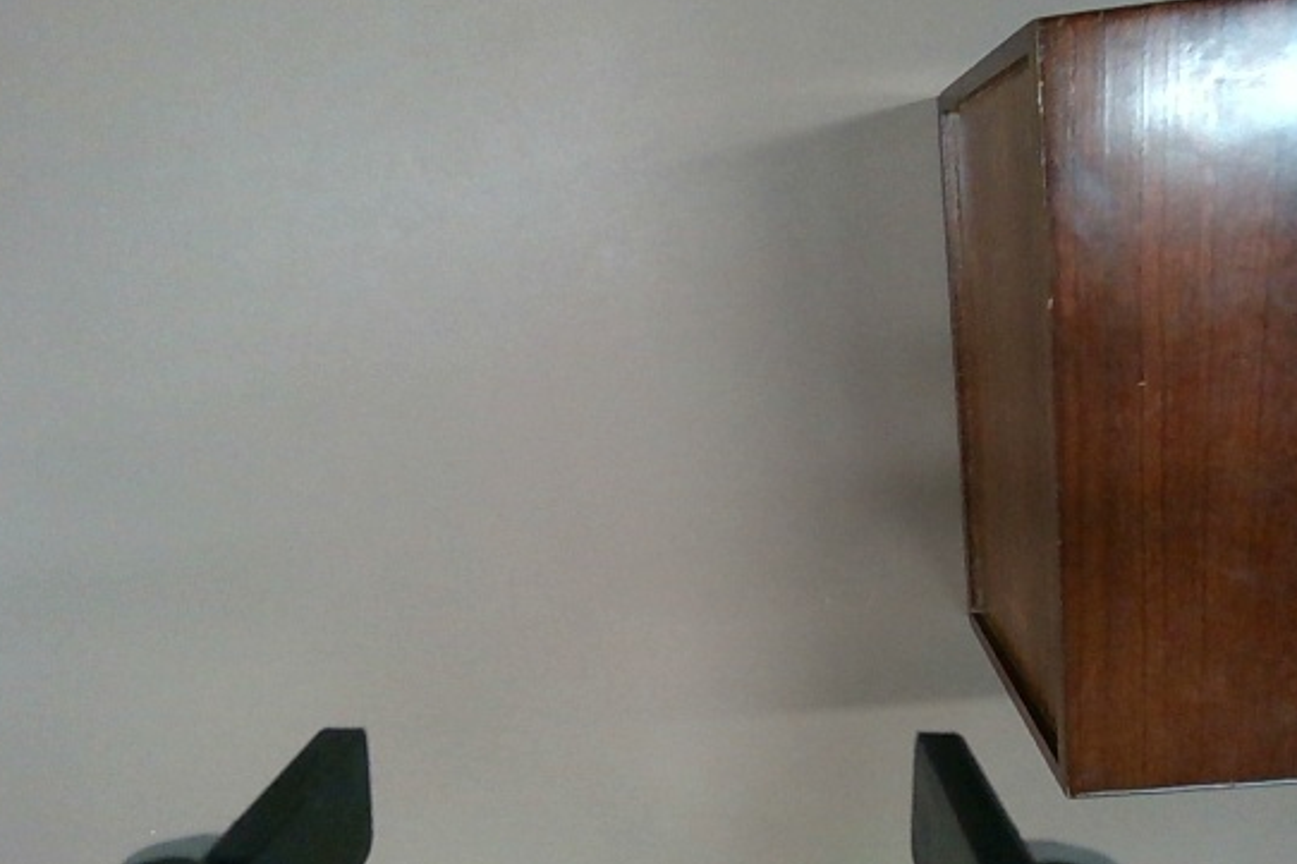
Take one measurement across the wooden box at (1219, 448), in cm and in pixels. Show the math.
Physical size ~ 33.9 cm
Edges: (1195, 0), (1237, 781)
Size in pixels = sqrt((1237 - 1195)**2 + (781 - 0)**2) = 782 px
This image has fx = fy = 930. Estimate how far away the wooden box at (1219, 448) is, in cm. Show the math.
Depth = focal length * physical size / size in pixels = 930 * 33.9 / 782 = 40.3 cm
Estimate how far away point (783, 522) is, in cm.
62.8
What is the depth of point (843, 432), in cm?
61.3
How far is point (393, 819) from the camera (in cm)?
69.2
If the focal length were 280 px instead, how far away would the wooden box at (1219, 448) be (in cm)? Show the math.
Depth = focal length * physical size / size in pixels = 280 * 33.9 / 782 = 12.1 cm
